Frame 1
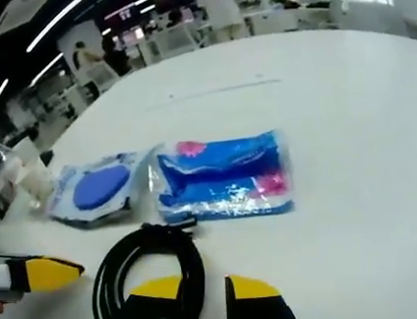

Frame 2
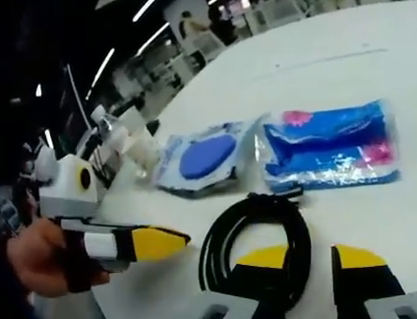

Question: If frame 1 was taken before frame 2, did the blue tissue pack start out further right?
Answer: no

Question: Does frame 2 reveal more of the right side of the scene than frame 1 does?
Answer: no

